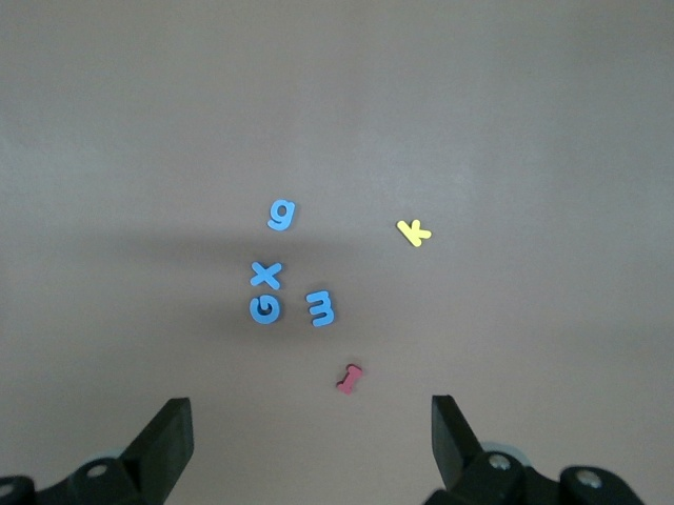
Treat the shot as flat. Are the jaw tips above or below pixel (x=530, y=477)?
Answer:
In the shot, the jaw tips are above pixel (x=530, y=477).
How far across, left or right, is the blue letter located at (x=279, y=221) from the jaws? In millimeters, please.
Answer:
Should be 49mm left.
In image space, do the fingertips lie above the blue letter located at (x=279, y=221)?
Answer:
No.
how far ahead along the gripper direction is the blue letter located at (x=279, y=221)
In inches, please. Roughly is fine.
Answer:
11in along the approach axis.
